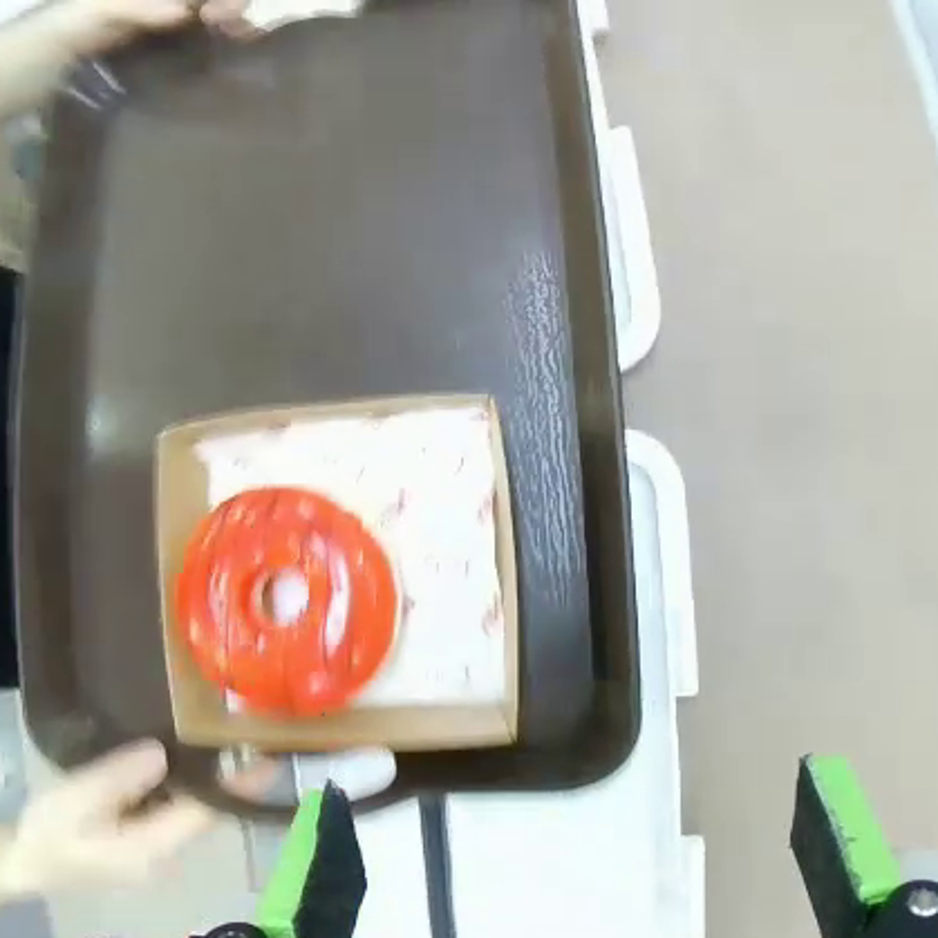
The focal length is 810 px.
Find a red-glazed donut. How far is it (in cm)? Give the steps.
Position in the image: (305, 666)
Endpoints: (228, 688), (346, 511)
Apparent size = √((346 − 228)² + (688 − 511)²) = 213 px
True size ≈ 8.1 cm
Distance from the camera = focal length × true size ÷ apparent size = 810 × 8.1 ÷ 213 = 30.8 cm
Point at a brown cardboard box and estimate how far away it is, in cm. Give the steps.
Position in the image: (204, 721)
Endpoints: (328, 405), (346, 747)
Apparent size = √((346 − 328)² + (747 − 405)²) = 342 px
True size ≈ 13.2 cm
Distance from the camera = focal length × true size ÷ apparent size = 810 × 13.2 ÷ 342 = 31.3 cm
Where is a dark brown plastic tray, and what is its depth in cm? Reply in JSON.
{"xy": [323, 211], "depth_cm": 33.3}
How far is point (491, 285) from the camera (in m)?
0.319
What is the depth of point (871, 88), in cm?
52.3
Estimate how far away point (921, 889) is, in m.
0.093
